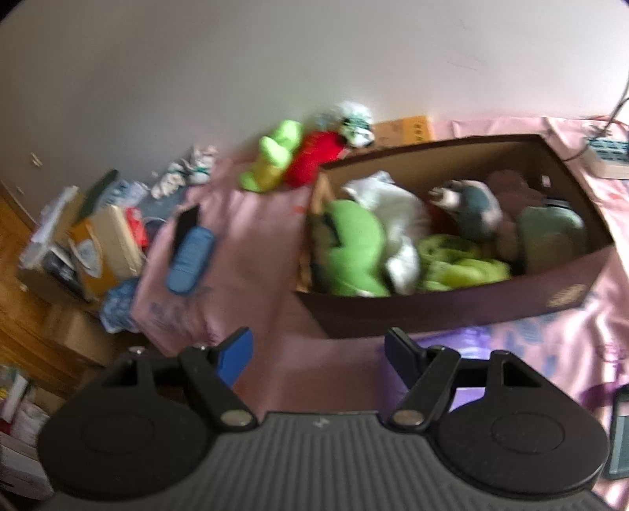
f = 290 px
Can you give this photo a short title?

Box of soft toys on pink fabric

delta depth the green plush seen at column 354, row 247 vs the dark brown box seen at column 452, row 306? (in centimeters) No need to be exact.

~5 centimetres

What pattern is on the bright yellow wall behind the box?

The wall is plain and greyish-white, not yellow.

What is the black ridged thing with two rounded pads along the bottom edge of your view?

Your gripper

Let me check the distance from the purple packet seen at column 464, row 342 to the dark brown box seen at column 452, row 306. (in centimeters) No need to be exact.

~3 centimetres

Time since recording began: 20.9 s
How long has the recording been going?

20.9 s

